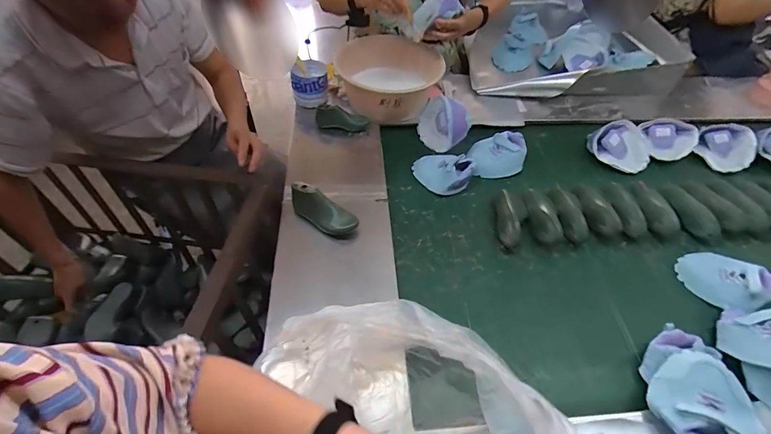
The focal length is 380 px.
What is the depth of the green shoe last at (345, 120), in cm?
106.2
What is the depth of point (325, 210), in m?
0.786
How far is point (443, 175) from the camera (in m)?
0.935
